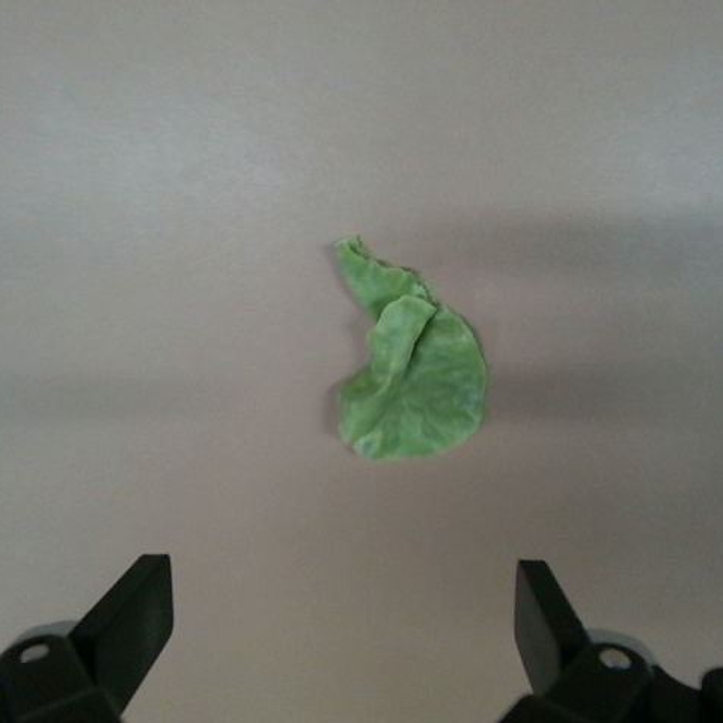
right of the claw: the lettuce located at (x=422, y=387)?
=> yes
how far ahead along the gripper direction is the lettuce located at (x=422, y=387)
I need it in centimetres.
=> 21.6
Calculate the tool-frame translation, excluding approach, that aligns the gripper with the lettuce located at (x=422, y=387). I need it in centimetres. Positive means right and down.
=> (3.6, -3.1)
